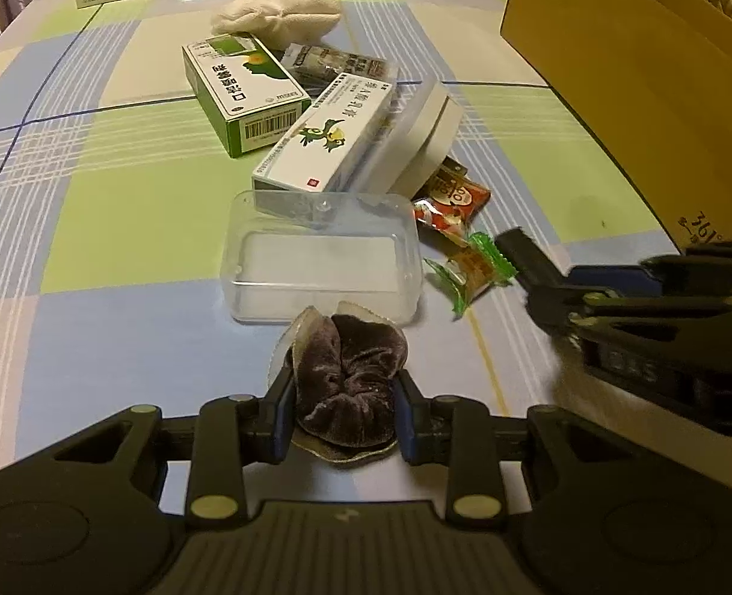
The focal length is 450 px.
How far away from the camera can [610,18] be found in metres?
0.25

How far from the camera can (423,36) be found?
1.231 feet

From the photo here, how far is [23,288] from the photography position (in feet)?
0.62

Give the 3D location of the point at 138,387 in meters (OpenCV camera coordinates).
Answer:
(-0.097, 0.040, 0.173)

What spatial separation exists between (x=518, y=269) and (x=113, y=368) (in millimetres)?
198

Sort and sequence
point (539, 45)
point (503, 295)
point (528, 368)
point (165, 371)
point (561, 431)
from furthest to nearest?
point (539, 45)
point (503, 295)
point (528, 368)
point (165, 371)
point (561, 431)

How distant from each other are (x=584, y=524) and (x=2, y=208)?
0.33m

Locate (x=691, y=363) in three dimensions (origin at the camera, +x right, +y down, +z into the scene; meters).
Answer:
(0.092, 0.020, 0.102)

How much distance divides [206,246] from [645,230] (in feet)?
0.92

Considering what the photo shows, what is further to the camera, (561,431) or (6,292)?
(6,292)

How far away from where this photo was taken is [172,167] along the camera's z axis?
0.814ft

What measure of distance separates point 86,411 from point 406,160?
7.32 inches

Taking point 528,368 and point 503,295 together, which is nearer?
point 528,368

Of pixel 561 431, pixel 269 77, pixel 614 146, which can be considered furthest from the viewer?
pixel 614 146

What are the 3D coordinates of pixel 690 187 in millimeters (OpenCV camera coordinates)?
(214, -68, 233)

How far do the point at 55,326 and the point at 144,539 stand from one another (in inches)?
7.05

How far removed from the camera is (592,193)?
0.911 feet

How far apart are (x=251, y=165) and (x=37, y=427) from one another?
0.615 feet

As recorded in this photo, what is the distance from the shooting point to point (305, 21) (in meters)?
0.29

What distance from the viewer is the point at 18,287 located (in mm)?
189

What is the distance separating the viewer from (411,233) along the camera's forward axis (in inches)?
8.96

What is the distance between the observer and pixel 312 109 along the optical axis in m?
0.25
